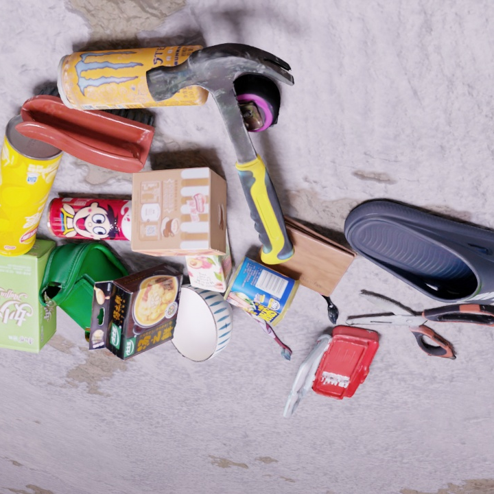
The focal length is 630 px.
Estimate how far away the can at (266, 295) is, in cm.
86.1
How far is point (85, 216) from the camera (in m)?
0.80
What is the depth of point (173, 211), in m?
0.70
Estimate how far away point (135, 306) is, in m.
0.87
